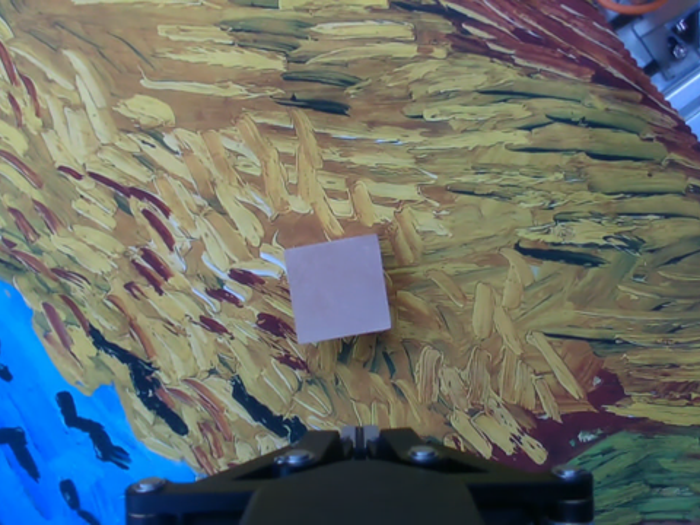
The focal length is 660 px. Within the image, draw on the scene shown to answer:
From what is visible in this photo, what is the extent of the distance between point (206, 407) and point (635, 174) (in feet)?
1.120

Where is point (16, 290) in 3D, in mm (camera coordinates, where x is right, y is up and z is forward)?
(-226, -19, 458)

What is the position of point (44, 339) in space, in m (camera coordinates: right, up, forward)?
(-0.209, -0.052, 0.460)

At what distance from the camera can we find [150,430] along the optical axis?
465 millimetres

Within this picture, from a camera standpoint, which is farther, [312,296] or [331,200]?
[331,200]

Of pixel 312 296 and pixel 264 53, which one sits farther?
pixel 264 53

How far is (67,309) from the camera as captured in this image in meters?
0.460

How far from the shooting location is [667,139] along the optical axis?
0.456 meters

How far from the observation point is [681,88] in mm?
455

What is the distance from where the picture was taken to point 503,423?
465mm

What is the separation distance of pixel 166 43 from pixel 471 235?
246 mm

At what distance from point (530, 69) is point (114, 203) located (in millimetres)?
301

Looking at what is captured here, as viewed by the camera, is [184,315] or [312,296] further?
[184,315]

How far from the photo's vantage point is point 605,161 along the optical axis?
17.98 inches

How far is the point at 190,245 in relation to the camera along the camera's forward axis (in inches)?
18.01

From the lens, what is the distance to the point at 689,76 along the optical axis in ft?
1.493

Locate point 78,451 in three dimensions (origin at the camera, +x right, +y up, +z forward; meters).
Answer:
(-0.188, -0.130, 0.465)

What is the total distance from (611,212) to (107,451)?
1.277 feet

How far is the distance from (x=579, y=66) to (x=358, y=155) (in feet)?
0.545

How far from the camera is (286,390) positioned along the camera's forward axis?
46.4 centimetres

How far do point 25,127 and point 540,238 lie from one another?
36.0 cm
